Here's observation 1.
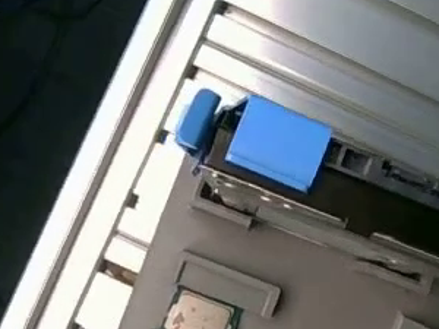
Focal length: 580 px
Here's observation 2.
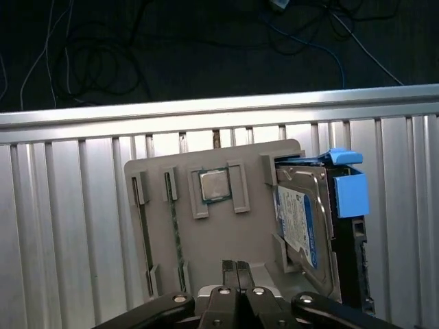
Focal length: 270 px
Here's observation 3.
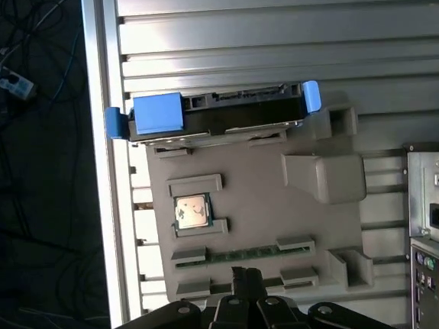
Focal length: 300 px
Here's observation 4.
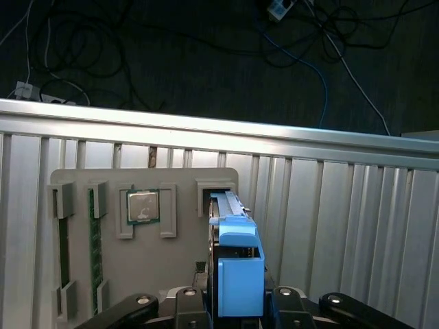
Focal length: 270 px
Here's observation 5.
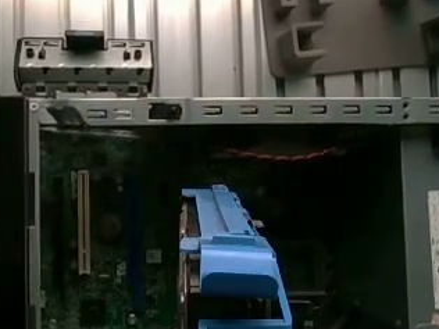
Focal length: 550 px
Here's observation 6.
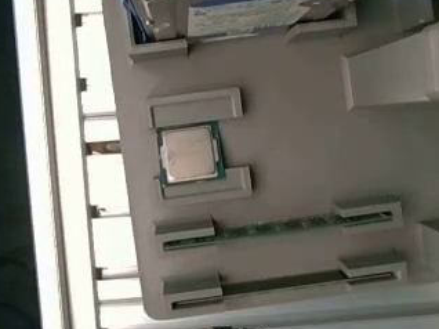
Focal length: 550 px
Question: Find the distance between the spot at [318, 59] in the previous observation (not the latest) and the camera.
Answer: Close to 49.1 centimetres.

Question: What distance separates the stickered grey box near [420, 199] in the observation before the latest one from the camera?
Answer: Roughly 37.1 centimetres.

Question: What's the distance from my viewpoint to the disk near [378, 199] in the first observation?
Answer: About 16.6 centimetres from the camera.

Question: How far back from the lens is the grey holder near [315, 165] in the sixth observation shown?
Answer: That's 33.8 centimetres.

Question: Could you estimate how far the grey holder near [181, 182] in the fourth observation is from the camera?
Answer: I'd say 30.3 centimetres.

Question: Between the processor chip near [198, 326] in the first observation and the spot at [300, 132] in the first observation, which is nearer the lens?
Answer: Going with the spot at [300, 132] in the first observation.

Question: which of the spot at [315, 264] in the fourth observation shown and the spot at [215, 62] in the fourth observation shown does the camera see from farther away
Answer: The spot at [215, 62] in the fourth observation shown is further away.

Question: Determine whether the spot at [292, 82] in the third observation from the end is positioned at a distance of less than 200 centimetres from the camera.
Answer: Yes

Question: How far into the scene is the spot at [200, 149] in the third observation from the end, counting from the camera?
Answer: 31.2 centimetres from the camera.

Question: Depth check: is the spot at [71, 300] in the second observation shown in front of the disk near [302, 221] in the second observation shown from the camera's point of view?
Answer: No

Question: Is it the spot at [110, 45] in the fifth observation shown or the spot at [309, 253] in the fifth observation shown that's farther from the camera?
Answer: That's the spot at [309, 253] in the fifth observation shown.

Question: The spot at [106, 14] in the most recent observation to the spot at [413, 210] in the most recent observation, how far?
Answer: Best guess: 22.4 centimetres.

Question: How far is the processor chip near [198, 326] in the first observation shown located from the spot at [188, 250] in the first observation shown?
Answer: ~4.1 centimetres

